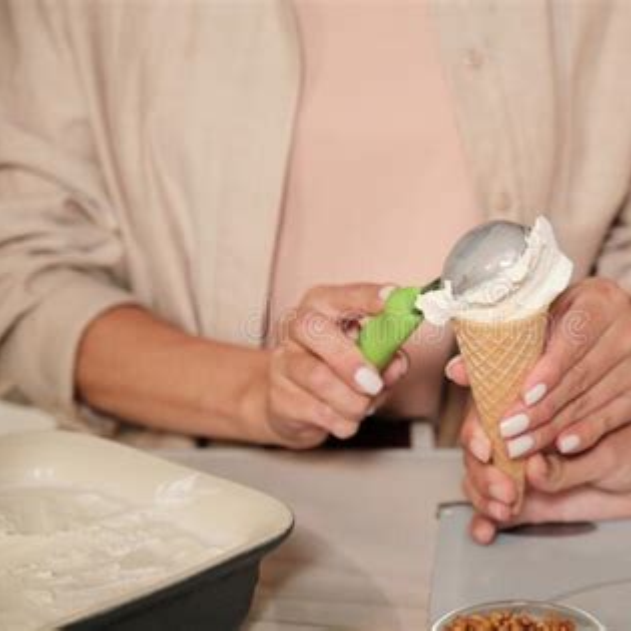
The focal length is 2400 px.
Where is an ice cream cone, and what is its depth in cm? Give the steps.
Pixel: (501, 375)
Endpoints: (501, 323), (517, 503)
Span in pixels = √((517 − 501)² + (503 − 323)²) = 181 px
Real span ≈ 11.3 cm
Depth = focal length × real span / span in pixels = 2400 × 11.3 / 181 = 149.8 cm
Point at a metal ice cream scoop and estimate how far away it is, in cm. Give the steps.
Pixel: (455, 271)
Endpoints: (359, 349), (519, 225)
Span in pixels = √((519 − 359)² + (349 − 225)²) = 202 px
Real span ≈ 12.5 cm
Depth = focal length × real span / span in pixels = 2400 × 12.5 / 202 = 148.5 cm
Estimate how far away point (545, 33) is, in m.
1.782
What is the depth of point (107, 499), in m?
1.544
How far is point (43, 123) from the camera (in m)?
1.817
